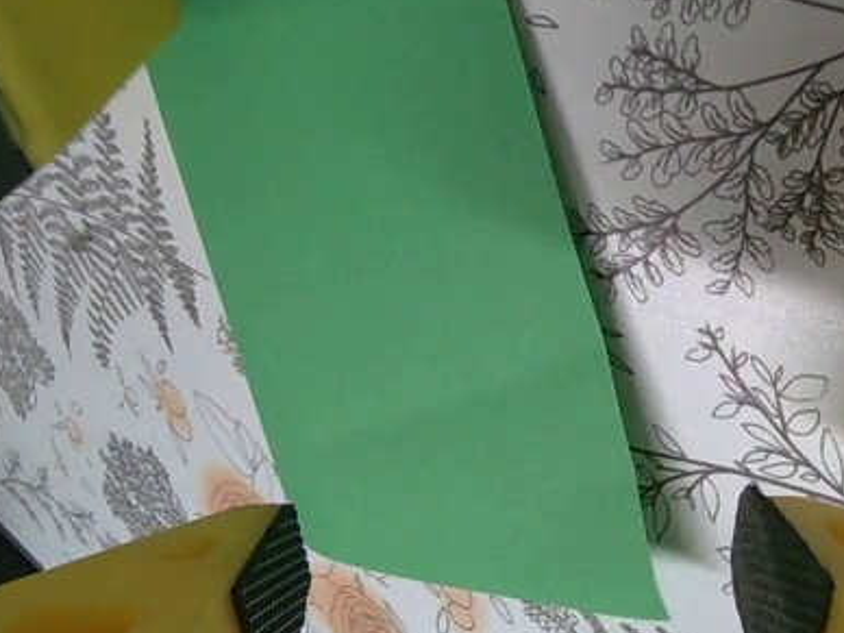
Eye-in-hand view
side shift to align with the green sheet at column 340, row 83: 2.9 cm left
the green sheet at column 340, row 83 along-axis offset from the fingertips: 6.7 cm
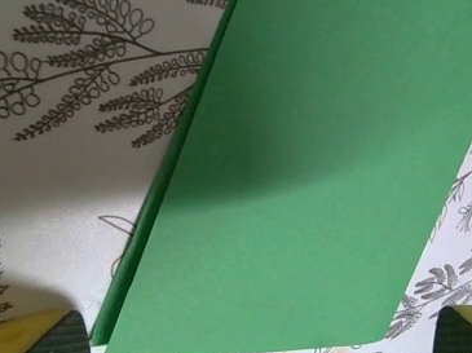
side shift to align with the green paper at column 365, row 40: 2.3 cm right
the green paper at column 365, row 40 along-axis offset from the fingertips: 3.9 cm
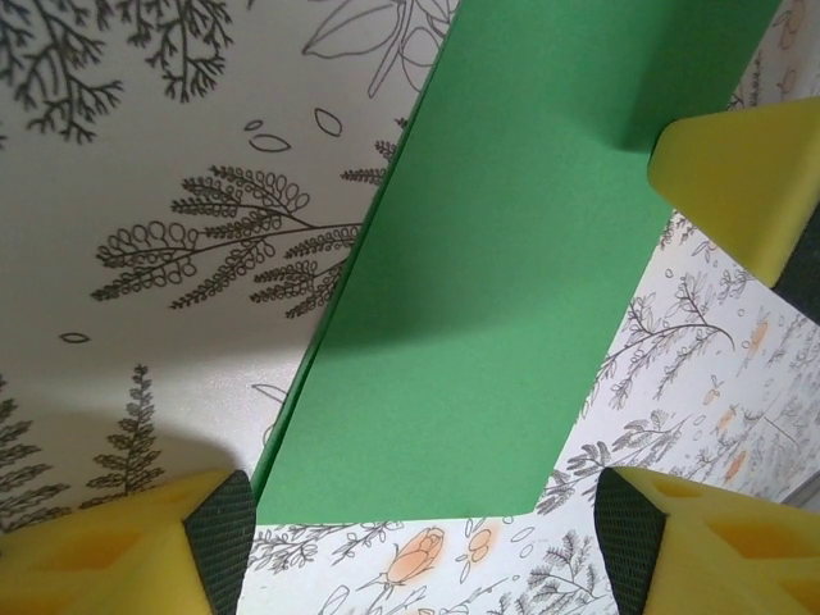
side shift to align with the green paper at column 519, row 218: 2.1 cm right
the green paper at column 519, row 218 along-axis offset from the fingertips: 3.9 cm
